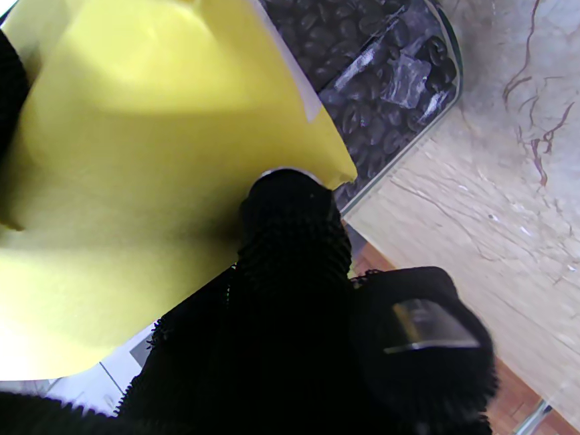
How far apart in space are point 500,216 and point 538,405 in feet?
1.48

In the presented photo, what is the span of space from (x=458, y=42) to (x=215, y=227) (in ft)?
0.43

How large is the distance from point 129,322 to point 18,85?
74 millimetres

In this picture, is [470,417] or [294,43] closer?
[470,417]

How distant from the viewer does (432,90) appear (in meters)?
0.16

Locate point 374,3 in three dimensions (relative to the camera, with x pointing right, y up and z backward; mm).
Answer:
(31, 79, -141)

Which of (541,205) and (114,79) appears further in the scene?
(541,205)

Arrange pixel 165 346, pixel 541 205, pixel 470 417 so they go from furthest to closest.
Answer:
pixel 541 205 → pixel 165 346 → pixel 470 417

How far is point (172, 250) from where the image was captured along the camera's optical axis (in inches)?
3.92

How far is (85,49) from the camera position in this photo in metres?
0.07

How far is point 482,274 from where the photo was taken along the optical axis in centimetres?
31.6

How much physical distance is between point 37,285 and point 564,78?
0.19m

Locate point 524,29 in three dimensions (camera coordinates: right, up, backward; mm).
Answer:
(81, 65, -137)

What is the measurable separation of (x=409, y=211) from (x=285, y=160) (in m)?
0.26

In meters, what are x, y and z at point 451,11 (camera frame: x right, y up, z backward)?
(0.063, 0.081, -0.151)

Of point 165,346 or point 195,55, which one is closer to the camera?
point 195,55

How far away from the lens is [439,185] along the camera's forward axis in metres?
0.26

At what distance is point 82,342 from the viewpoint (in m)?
0.11

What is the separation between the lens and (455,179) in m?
0.24

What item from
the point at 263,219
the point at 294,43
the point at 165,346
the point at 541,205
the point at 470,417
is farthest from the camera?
the point at 541,205

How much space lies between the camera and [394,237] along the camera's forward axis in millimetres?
412

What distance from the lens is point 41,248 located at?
3.43 inches

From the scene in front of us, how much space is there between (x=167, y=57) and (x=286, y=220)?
0.131 feet
